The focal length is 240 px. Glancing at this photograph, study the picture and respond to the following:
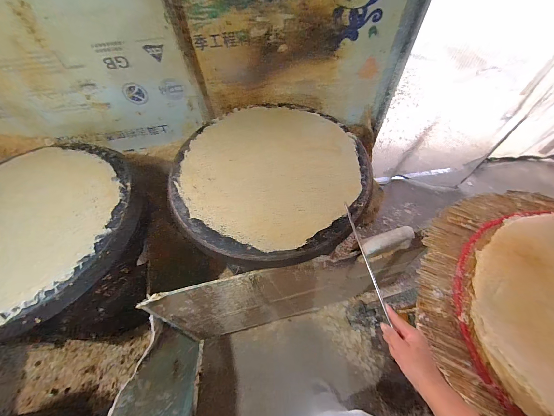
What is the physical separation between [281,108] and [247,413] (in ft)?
4.219

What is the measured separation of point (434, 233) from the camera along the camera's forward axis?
0.671 m

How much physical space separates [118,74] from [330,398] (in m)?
1.468

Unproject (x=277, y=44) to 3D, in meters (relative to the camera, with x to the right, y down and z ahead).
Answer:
(0.003, -0.580, 0.842)

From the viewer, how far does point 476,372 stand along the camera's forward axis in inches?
19.74

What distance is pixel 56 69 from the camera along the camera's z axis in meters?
0.809

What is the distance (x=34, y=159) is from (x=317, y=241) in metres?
0.829

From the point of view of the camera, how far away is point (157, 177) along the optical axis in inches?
31.57

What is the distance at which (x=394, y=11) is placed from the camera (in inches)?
31.38

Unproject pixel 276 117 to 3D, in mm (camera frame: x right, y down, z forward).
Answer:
(-3, -337, 880)

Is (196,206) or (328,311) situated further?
(328,311)

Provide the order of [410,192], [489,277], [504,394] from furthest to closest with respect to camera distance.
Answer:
[410,192] → [489,277] → [504,394]

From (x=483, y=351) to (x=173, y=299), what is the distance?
773 millimetres

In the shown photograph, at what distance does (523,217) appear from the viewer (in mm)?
640

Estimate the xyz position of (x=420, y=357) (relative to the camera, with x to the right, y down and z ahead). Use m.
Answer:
(0.236, 0.245, 0.390)

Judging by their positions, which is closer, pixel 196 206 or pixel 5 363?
pixel 196 206

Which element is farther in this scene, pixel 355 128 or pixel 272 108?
pixel 355 128

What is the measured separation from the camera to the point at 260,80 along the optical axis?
0.934 m

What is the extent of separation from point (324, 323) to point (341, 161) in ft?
2.676

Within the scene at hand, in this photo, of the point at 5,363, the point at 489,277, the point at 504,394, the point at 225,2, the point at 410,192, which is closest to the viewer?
the point at 504,394

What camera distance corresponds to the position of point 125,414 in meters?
0.626

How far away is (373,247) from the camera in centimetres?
72.0

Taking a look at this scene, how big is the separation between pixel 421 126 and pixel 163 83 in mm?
1104
